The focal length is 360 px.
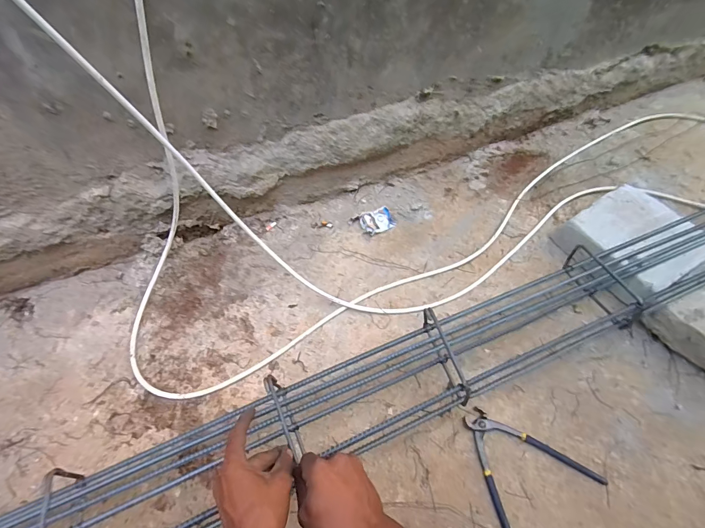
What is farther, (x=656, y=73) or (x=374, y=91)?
(x=656, y=73)

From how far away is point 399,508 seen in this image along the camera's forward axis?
0.54m

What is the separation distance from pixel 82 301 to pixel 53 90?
430mm

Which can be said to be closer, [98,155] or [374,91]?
[98,155]

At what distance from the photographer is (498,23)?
28.89 inches

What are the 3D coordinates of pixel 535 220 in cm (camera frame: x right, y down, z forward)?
(43.4, -10.4, 85.1)

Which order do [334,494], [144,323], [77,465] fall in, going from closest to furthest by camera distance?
[334,494], [77,465], [144,323]

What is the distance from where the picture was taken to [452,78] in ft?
2.60

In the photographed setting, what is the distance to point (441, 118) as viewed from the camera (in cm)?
83.9

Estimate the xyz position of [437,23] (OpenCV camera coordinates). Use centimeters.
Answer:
(15.9, -45.0, 66.9)

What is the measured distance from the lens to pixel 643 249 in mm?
697

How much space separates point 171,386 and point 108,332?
0.640 feet

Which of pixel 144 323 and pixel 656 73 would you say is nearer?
pixel 144 323

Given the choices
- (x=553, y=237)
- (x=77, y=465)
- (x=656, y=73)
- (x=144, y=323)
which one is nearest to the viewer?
(x=77, y=465)

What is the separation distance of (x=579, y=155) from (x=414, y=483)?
0.93m

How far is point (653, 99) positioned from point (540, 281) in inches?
36.65

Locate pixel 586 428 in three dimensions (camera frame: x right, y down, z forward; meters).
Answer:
(0.388, 0.273, 0.595)

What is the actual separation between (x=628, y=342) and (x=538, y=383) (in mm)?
208

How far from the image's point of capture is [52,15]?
1.520 feet

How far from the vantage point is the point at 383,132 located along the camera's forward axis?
78.6cm

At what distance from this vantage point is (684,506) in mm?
536

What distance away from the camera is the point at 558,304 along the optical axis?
2.048ft

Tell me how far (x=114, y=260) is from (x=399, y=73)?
739mm
